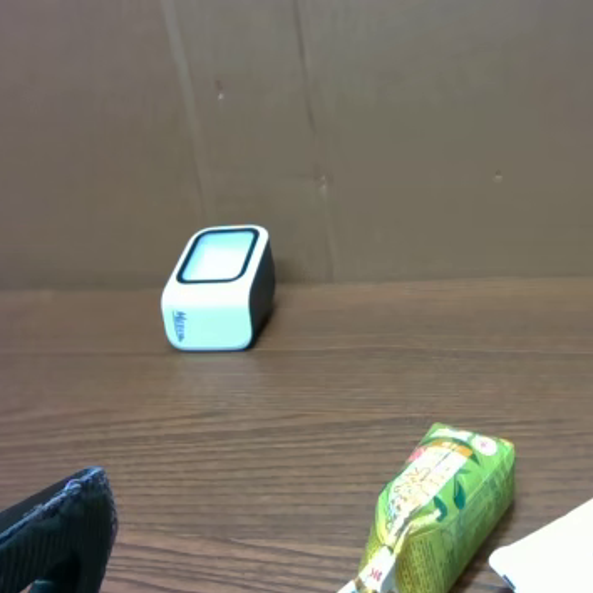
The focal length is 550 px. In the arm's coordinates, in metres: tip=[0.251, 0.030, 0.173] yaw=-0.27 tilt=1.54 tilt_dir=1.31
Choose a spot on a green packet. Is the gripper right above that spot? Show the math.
Green packet: at (443, 501)
Spot straight below the gripper: below the image
Gap right in the image ≈ 0.020 m
Gap up in the image ≈ 0.124 m
Image right, in the arm's axes = (cos(yaw), sin(yaw)) = (cos(-0.27), sin(-0.27)) = (0.964, -0.267)
Image up, in the arm's axes = (-sin(yaw), cos(yaw)) = (0.267, 0.964)
Move = gap right × image right + gap up × image up = 0.020 × (0.964, -0.267) + 0.124 × (0.267, 0.964) = (0.052, 0.114) m
New position = tip + move = (0.251, 0.030) + (0.052, 0.114) = (0.303, 0.144) m
Length of the move = √(0.052² + 0.114²) = 0.125 m
Lined up (within 0.02 m)? 0.125 ≥ 0.02, so no
